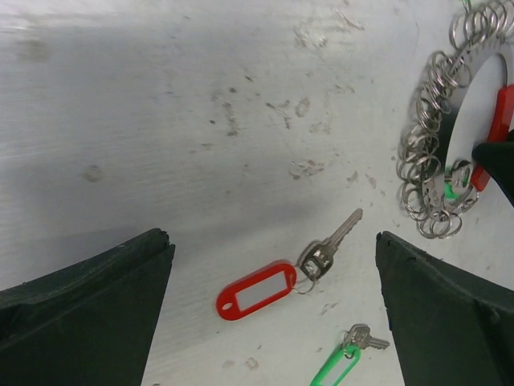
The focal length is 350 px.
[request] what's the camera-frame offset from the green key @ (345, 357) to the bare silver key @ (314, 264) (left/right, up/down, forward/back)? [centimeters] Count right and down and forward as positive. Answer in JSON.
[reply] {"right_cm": -2.6, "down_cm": -7.3, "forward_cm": -3.5}
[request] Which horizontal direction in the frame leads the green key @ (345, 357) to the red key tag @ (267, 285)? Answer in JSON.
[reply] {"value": "left"}
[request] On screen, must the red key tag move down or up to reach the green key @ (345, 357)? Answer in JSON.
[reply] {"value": "down"}
